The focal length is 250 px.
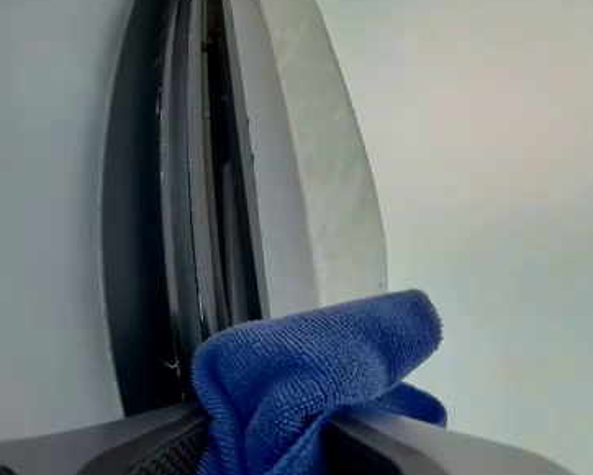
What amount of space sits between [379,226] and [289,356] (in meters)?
0.098

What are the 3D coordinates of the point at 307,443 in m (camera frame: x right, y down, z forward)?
(0.006, 0.069, 0.067)

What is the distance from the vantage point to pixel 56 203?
5.43 inches

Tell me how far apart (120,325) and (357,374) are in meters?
0.154

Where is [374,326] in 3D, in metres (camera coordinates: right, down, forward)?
(0.031, 0.034, 0.091)

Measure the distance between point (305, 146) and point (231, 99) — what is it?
6.5 cm

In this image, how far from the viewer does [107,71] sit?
184 millimetres

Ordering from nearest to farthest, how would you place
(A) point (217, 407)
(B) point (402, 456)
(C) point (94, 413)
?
1. (B) point (402, 456)
2. (A) point (217, 407)
3. (C) point (94, 413)

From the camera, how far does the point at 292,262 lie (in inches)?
6.69

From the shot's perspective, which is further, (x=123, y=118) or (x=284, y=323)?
(x=123, y=118)

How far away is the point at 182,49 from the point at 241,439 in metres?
0.240

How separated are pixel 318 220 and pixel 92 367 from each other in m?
0.201

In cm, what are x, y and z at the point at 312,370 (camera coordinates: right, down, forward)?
(0.6, 4.4, 7.5)

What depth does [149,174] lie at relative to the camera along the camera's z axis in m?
0.148

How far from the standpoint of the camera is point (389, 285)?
5.56 inches

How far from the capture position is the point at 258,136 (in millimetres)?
176

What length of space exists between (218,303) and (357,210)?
0.102 m

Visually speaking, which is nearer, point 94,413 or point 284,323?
point 284,323

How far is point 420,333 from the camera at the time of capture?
0.094 meters

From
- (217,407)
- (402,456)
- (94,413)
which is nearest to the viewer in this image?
(402,456)

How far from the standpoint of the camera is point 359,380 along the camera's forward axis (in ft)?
0.258

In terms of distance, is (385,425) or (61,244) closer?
(385,425)

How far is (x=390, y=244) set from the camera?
0.142m
